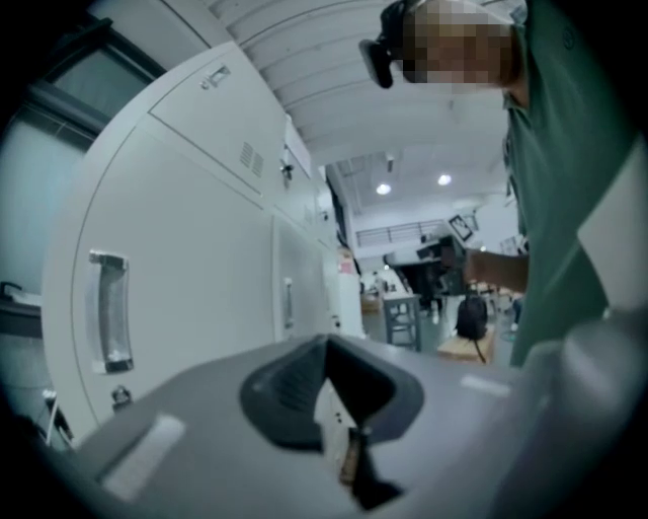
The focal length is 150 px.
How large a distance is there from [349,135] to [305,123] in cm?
50.2

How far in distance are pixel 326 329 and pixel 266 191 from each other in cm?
50.4

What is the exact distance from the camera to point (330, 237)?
2.654ft

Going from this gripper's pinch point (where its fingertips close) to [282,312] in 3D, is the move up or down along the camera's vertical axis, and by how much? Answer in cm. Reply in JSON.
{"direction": "down", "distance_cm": 5.9}

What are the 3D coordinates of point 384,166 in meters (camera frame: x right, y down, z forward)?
(2.095, -3.284, 4.748)

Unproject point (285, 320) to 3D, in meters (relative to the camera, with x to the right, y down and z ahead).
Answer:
(-0.085, 0.132, 0.303)

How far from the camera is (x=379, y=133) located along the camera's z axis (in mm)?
1254

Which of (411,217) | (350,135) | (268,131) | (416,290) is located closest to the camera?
(416,290)

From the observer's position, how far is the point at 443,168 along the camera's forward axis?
14.680ft

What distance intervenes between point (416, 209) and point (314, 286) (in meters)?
7.692

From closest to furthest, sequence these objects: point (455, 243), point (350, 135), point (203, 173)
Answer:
1. point (203, 173)
2. point (455, 243)
3. point (350, 135)

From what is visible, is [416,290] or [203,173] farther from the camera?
[416,290]

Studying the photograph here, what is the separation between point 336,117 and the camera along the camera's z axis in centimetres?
126.3

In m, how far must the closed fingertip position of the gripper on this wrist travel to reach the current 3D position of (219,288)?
0.173

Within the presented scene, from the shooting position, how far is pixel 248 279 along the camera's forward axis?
24.1cm

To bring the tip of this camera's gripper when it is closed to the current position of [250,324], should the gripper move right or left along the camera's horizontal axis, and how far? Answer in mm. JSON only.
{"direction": "left", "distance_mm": 133}

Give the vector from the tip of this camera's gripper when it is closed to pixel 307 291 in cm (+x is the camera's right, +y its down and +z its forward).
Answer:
(-6.2, 4.3, 33.1)

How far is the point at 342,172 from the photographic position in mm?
4829

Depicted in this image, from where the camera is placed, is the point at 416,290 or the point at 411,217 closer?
the point at 416,290

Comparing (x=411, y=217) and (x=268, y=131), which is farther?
(x=411, y=217)

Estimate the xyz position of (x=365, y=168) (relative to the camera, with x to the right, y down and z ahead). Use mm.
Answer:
(1402, -3193, 4848)

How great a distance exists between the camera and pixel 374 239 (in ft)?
22.659

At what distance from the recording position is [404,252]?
0.780ft

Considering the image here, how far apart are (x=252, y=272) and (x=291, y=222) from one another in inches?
8.07

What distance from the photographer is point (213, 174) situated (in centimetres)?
18.5

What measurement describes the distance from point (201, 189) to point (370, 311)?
5563mm

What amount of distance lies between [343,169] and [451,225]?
536.4 centimetres
